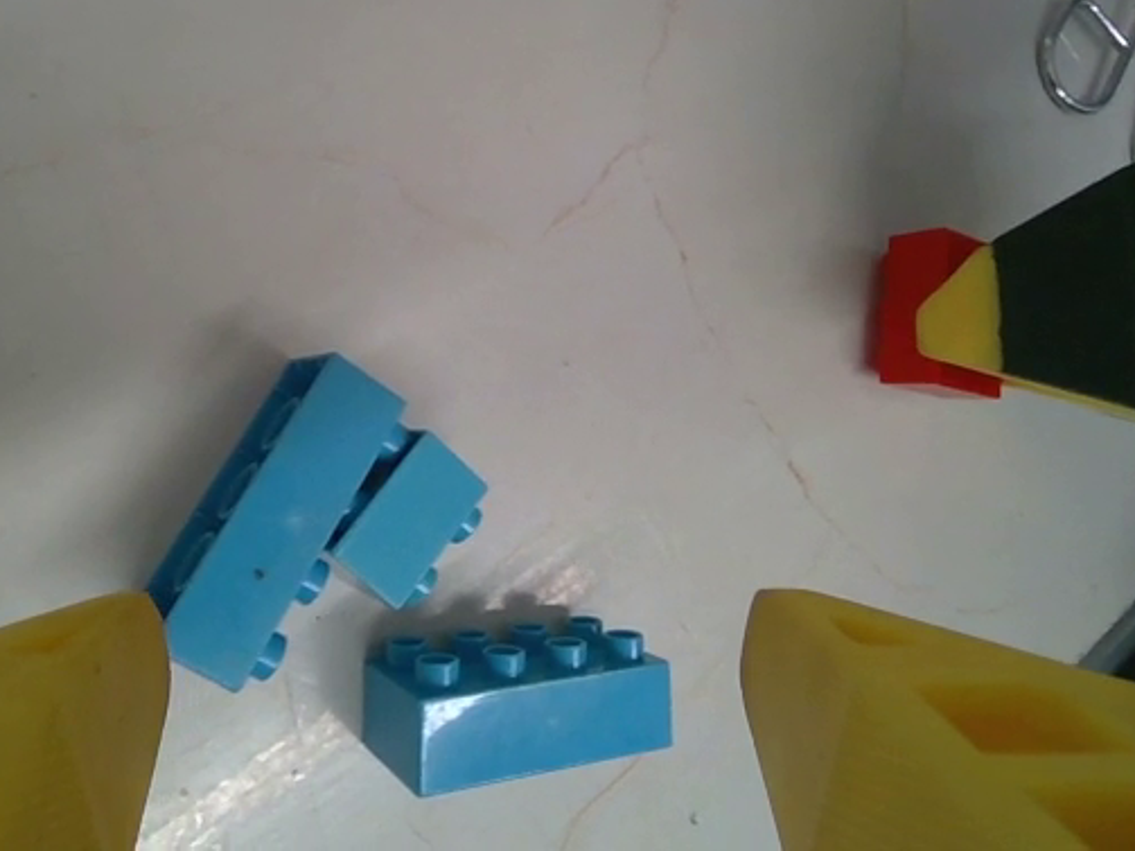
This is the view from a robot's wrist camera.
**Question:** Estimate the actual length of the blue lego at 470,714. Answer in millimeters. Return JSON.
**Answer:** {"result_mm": 69}

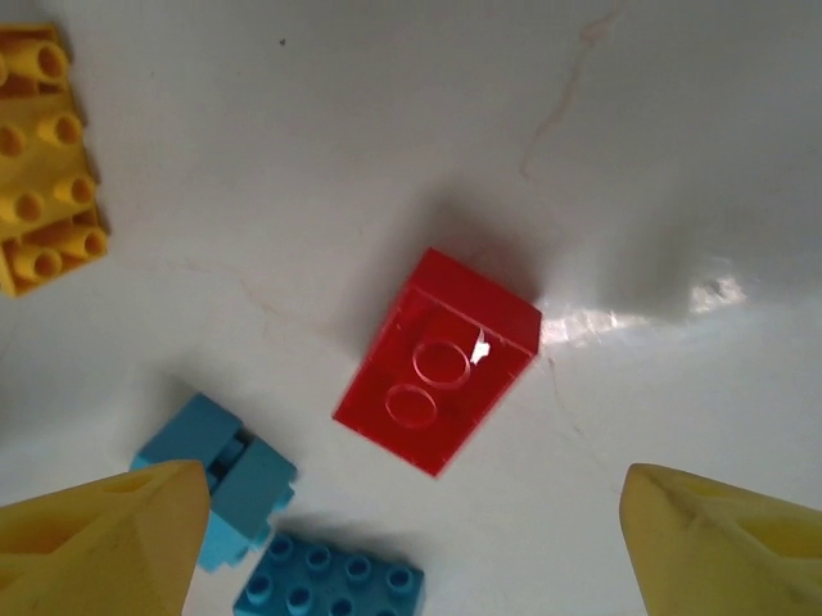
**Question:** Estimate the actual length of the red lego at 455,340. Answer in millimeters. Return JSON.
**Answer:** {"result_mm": 50}

